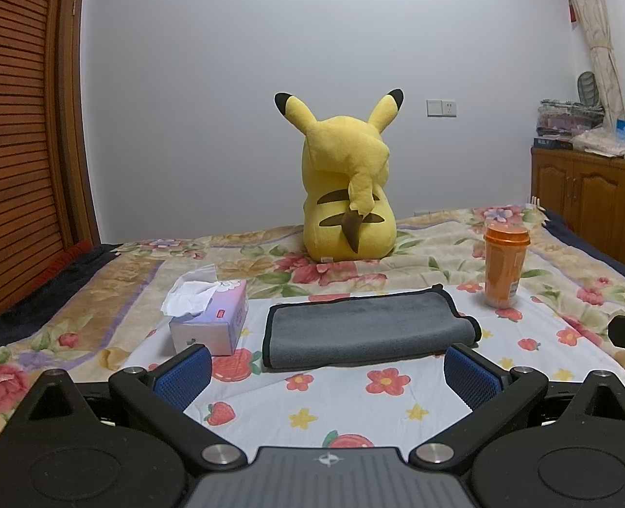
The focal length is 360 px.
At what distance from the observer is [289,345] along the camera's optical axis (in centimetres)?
47.5

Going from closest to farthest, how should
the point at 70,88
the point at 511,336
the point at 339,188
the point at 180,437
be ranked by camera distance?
the point at 180,437, the point at 511,336, the point at 339,188, the point at 70,88

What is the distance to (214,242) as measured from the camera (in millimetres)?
1126

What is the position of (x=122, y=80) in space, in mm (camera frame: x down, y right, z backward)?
(-967, -1069, -1644)

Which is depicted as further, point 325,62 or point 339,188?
point 325,62

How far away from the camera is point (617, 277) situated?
634 mm

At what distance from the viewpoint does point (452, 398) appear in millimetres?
375

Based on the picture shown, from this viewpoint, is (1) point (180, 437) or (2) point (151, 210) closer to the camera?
(1) point (180, 437)

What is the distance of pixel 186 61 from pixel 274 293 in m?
1.537

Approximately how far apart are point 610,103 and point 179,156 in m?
2.357

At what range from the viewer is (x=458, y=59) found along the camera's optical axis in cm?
168.1

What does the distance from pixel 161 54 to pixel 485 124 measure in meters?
1.837

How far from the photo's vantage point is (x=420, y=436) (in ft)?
1.070

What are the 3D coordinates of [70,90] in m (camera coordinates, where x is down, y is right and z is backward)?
(-0.903, -1.343, -1.512)

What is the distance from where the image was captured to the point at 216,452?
0.060 m

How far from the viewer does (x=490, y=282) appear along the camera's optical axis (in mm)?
577

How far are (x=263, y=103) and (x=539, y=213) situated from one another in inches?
54.74

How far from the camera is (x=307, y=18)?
63.25 inches

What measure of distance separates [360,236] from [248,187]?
3.804 ft

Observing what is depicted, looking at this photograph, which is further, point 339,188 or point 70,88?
point 70,88

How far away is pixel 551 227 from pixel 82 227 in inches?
58.10

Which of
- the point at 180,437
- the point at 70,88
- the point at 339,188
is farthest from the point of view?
the point at 70,88

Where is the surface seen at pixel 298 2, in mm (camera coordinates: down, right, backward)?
(-1329, -93, -1572)
